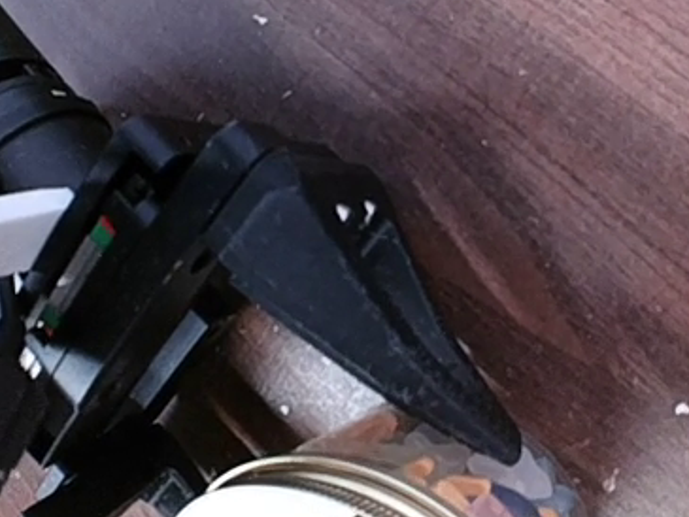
The depth of the spot at pixel (323, 442) is 13.0 centimeters.
From the lens, the spot at pixel (197, 268) is about 12.7 centimeters away.
Looking through the camera, the spot at pixel (221, 378) is about 19.7 centimeters away.
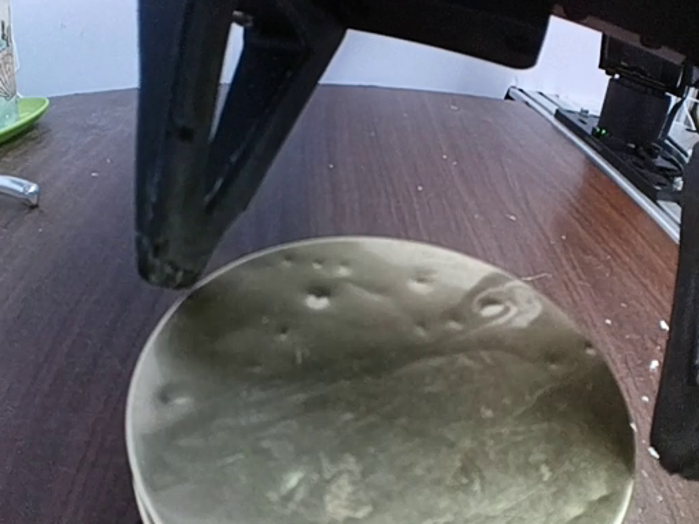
The depth of the spot at pixel (95, 152) is 31.1 centimeters.
From the lens, the spot at pixel (63, 24) is about 47.2 centimeters away.
Looking through the camera, the spot at pixel (698, 291) is about 6.5 centimeters away.
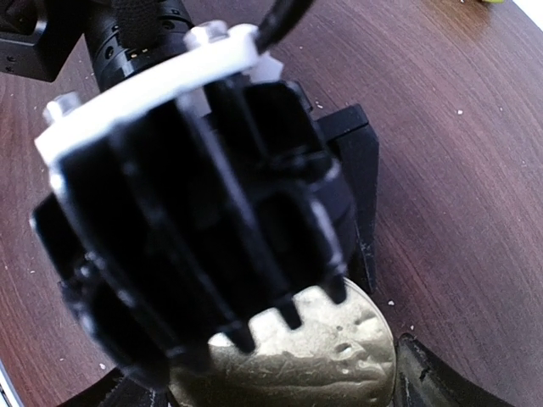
The depth of the spot at pixel (402, 287) is 15.2 centimeters.
From the lens, the spot at pixel (397, 355) is about 7.8 centimeters away.
Looking through the camera, the spot at pixel (432, 93) is about 18.6 centimeters away.
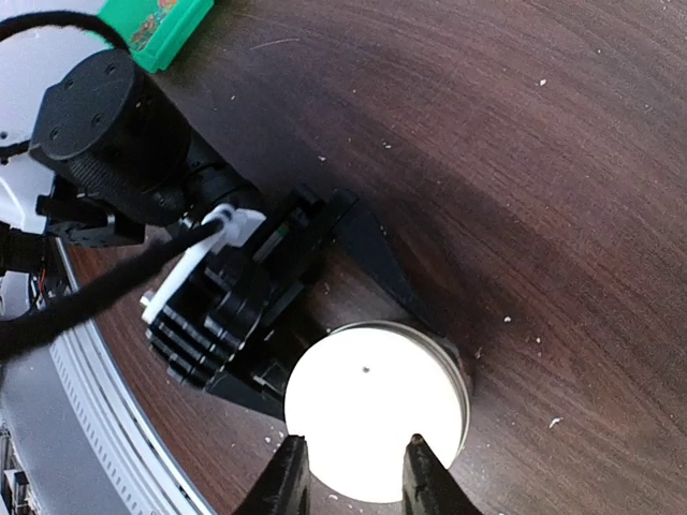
The depth of the spot at pixel (90, 218) is 19.3 centimeters.
From the lens, the spot at pixel (66, 441) is about 35.0 centimeters away.
Looking through the camera, the spot at pixel (633, 398) is about 15.0 centimeters away.
